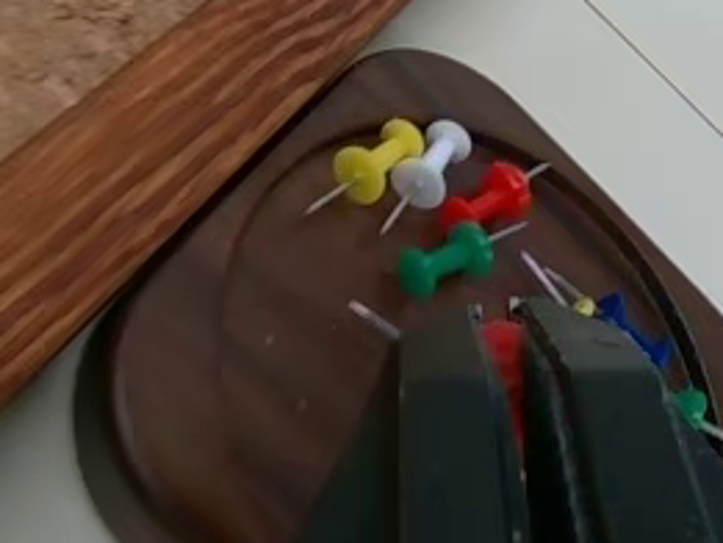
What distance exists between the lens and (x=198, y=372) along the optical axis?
122mm

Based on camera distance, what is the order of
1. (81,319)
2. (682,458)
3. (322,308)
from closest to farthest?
(682,458)
(81,319)
(322,308)

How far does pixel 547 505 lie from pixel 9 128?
7.6cm

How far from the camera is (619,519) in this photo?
2.54 inches

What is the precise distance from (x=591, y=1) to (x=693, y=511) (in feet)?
0.54

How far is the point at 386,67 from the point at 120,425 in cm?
6.9

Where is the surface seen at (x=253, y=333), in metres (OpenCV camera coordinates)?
(-0.012, 0.007, 0.128)

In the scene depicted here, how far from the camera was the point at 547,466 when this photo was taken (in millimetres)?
73

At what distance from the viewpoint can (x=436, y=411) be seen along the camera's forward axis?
7.5 cm

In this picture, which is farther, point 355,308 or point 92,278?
point 355,308

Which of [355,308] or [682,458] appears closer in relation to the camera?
[682,458]

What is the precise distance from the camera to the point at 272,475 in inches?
4.86

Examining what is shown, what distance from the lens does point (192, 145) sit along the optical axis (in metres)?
0.13

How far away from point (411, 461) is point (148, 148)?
68 mm

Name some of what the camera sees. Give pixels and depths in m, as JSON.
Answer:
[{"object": "dark tray", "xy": [220, 394], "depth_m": 0.123}]

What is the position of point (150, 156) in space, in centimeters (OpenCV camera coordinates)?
(-2.4, -1.3, 12.6)

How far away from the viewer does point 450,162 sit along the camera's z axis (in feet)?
0.52

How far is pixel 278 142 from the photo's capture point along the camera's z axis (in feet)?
0.46
